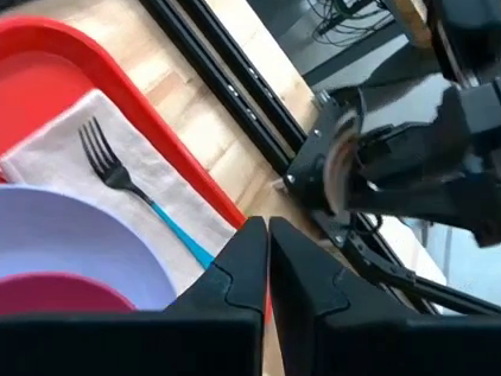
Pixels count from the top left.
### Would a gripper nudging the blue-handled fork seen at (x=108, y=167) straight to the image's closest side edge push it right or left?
left

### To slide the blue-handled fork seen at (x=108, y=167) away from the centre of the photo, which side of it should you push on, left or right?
right

